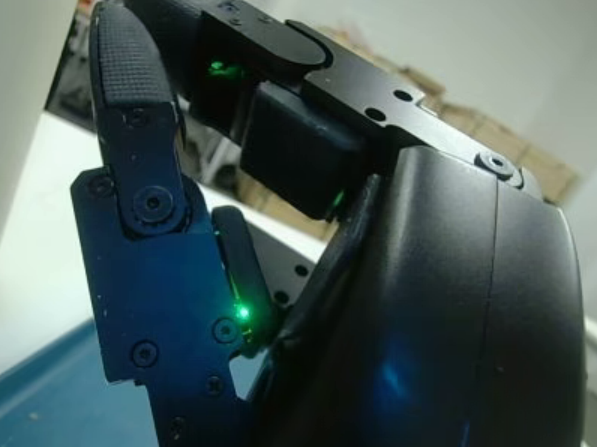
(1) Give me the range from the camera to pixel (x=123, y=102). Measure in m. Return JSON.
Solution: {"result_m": 0.077}
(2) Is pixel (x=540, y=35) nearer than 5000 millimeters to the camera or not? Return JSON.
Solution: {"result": true}
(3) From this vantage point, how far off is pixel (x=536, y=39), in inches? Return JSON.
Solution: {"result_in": 138.7}
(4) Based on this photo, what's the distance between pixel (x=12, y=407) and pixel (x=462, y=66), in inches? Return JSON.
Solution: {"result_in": 149.9}
